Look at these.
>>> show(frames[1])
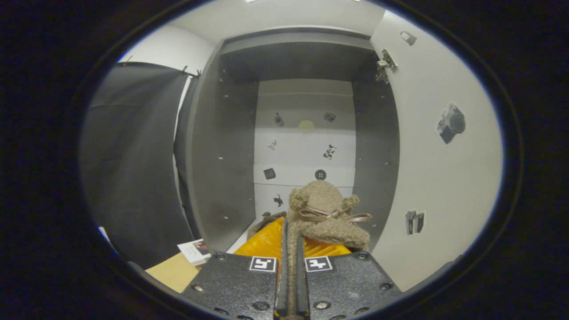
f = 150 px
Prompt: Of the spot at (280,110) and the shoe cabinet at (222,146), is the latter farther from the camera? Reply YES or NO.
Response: NO

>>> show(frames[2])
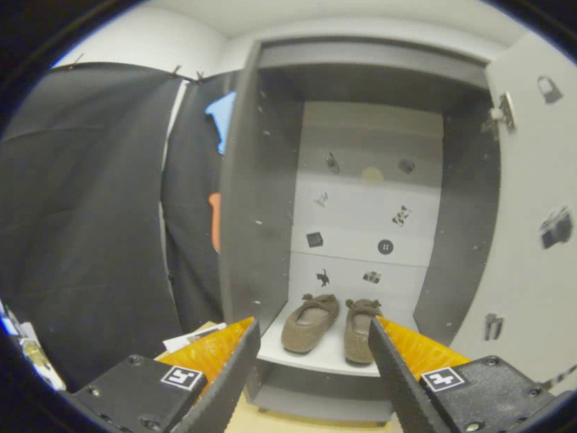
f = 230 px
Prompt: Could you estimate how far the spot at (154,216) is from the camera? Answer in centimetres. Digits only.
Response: 95.0

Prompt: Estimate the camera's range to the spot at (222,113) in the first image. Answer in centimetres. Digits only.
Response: 29.7

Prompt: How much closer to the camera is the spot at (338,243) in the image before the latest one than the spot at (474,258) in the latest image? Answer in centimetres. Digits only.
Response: 16.9

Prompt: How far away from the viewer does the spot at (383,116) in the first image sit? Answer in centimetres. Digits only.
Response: 25.4

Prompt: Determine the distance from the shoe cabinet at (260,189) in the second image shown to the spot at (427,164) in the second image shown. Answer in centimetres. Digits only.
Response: 39.7

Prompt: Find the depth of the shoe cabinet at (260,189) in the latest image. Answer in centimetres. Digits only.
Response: 38.3

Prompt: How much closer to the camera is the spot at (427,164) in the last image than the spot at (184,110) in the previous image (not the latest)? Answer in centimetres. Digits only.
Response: 31.0

